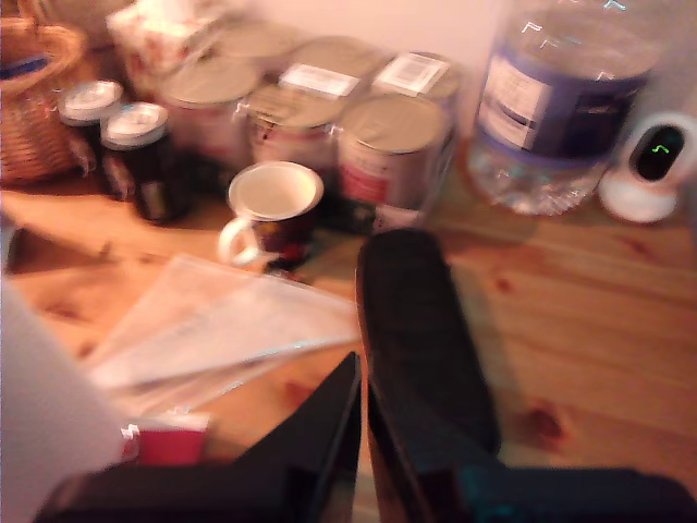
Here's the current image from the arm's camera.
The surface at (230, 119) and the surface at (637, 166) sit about 44cm from each other.
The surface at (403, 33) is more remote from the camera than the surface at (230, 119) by 9cm.
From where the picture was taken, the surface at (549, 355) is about 45cm away.
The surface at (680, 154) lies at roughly 51cm from the camera.
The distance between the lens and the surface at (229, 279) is 50cm.
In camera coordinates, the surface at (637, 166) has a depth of 54cm.
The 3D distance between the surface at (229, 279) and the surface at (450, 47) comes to 38cm.
